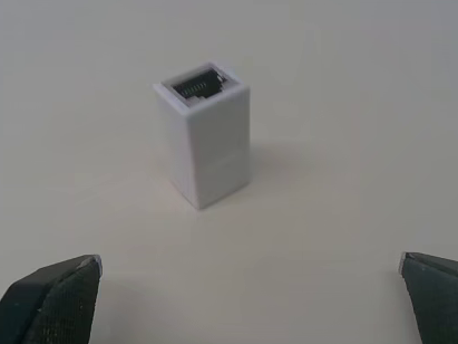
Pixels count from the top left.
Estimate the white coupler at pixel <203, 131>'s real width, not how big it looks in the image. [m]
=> About 0.023 m.
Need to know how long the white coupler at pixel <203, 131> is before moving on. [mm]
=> It's about 38 mm long.
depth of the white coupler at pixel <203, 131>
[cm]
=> Approximately 10.9 cm.
